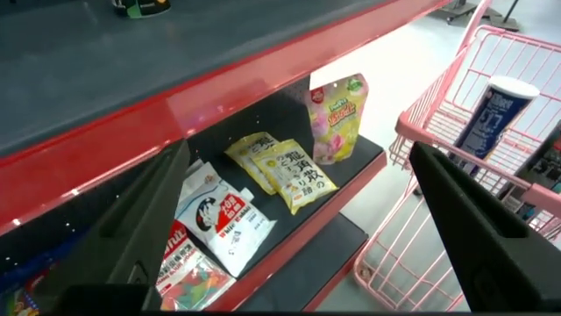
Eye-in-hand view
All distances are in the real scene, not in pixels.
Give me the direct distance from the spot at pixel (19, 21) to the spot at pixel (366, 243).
Estimated: 95.0 centimetres.
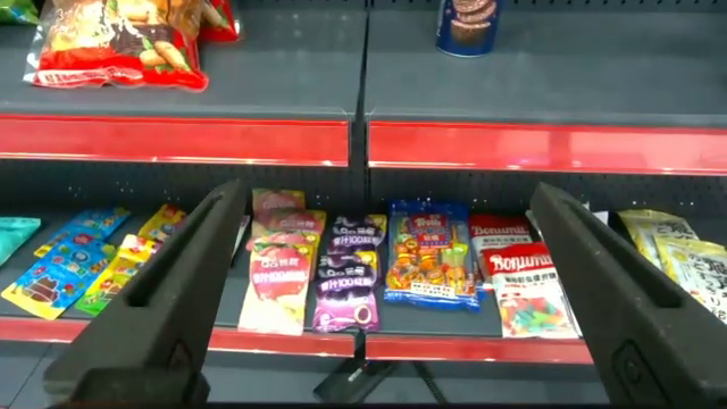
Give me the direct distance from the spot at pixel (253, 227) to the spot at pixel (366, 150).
Estimated: 45.3 centimetres.
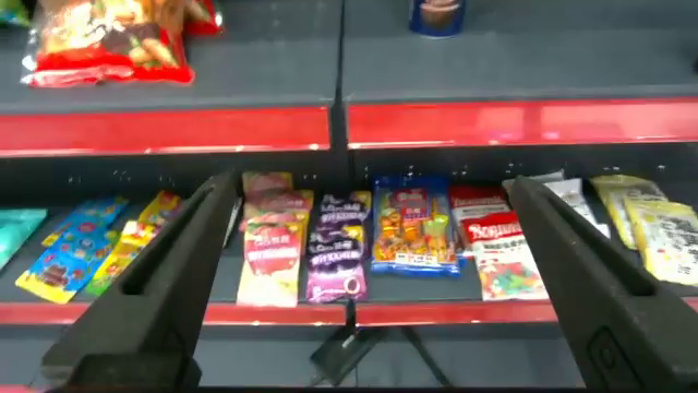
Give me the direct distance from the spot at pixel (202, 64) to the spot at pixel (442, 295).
Estimated: 49.9 centimetres.
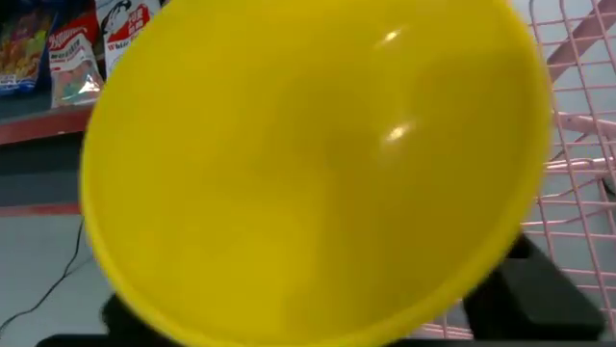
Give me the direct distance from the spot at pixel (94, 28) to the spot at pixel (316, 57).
Estimated: 60.5 centimetres.
